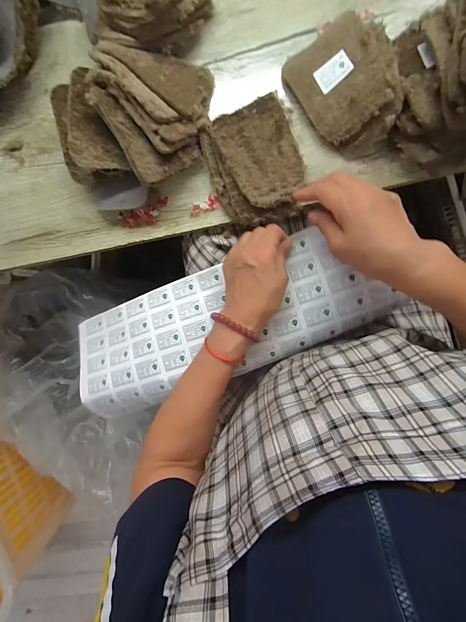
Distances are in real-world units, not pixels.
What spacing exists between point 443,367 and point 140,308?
35.7cm

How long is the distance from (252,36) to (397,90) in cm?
20.8

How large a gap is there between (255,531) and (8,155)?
0.560 m

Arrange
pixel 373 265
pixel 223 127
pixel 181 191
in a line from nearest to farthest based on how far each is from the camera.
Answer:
pixel 373 265, pixel 223 127, pixel 181 191

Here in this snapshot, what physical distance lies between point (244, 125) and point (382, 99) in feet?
0.534

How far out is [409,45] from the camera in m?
0.339

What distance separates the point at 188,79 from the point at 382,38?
23.3 cm

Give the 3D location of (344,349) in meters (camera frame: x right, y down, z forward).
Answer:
(0.108, 0.037, 0.285)

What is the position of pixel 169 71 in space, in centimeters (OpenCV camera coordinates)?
(-7.9, -29.7, 36.4)

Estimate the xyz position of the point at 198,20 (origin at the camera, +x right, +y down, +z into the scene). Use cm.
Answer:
(-4.4, -37.6, 38.1)

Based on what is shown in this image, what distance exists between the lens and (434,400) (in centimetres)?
20.9

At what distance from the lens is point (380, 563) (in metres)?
0.149

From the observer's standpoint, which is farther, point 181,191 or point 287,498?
point 181,191

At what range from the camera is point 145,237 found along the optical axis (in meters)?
0.419

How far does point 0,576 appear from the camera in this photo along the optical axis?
65.9cm

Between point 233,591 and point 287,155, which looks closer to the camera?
point 233,591

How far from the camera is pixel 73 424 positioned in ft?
2.256

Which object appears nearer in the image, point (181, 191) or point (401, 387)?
point (401, 387)

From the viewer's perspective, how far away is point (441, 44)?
30.4 cm

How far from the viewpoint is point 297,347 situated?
1.228ft

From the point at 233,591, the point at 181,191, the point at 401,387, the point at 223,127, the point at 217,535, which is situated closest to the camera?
the point at 233,591

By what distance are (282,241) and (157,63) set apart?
0.880 ft

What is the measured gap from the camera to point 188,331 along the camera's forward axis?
403mm
